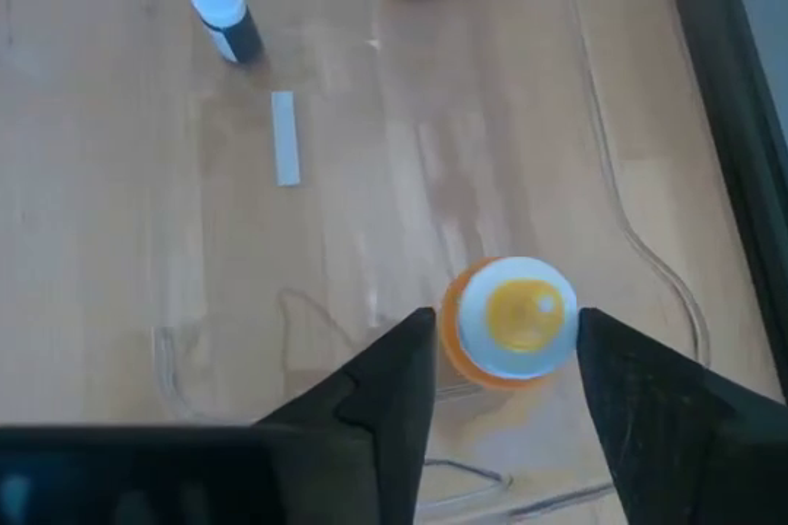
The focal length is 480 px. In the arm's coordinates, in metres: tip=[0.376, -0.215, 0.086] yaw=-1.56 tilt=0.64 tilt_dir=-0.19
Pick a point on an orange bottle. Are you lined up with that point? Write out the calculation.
Orange bottle: at (504, 321)
Going straight down, the gripper lands at: (504, 342)
Offset right in the image ≈ -0.002 m
Offset up in the image ≈ 0.004 m
Image right, in the arm's axes = (cos(yaw), sin(yaw)) = (cos(-1.56), sin(-1.56)) = (0.011, -1.000)
Image up, in the arm's axes = (-sin(yaw), cos(yaw)) = (1.000, 0.011)
Move = offset right × image right + offset up × image up = -0.002 × (0.011, -1.000) + 0.004 × (1.000, 0.011) = (0.004, 0.002) m
Target = tip + move = (0.376, -0.215) + (0.004, 0.002) = (0.380, -0.213) m
Distance to move = √(0.004² + 0.002²) = 0.004 m
Lined up (within 0.02 m)? 0.004 < 0.02, so yes
